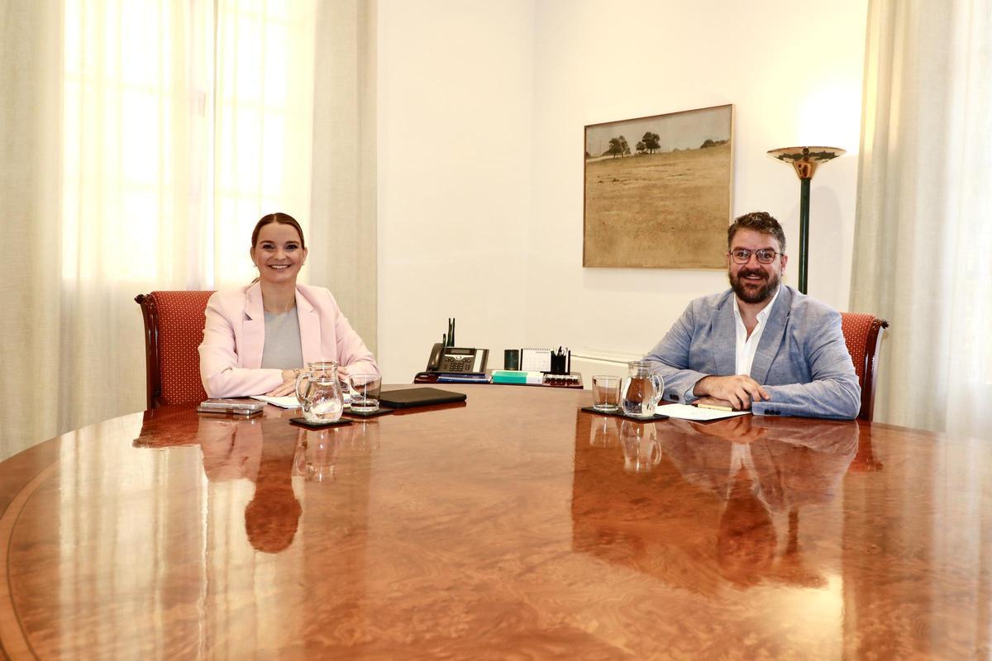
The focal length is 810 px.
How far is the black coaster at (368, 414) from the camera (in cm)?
213.9
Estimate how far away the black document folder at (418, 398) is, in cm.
235.0
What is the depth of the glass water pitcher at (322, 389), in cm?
196.7
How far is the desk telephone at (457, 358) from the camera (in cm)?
311.9
